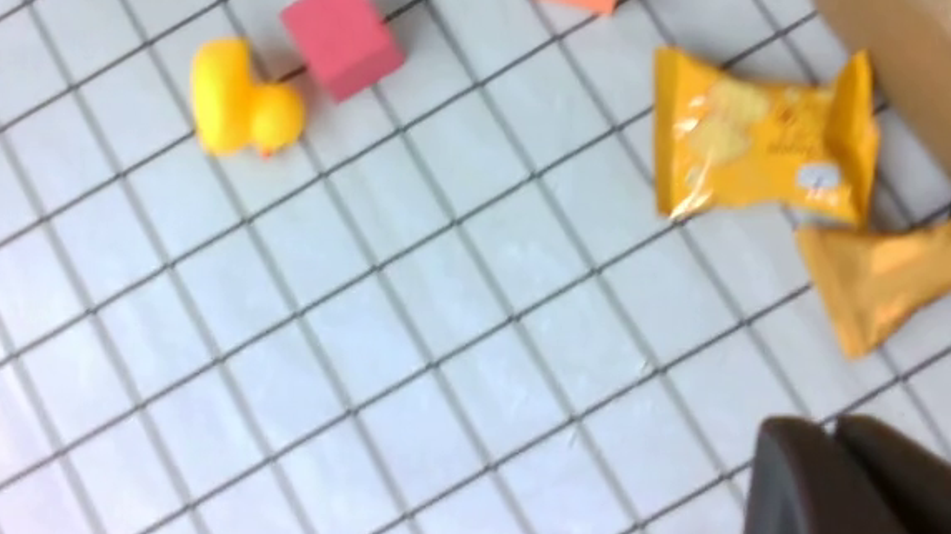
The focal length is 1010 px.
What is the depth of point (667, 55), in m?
0.421
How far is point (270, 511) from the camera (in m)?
0.433
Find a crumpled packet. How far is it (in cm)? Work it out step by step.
Location: (891, 283)
Endpoints: (876, 233), (882, 342)
Span in pixels = sqrt((882 - 876)^2 + (342 - 233)^2) = 109 px
True span ≈ 4.4 cm
Distance = focal length * true span / span in pixels = 1010 * 4.4 / 109 = 40.8 cm
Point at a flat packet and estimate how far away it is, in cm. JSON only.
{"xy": [760, 132], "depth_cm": 40.8}
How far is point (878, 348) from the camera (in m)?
0.416
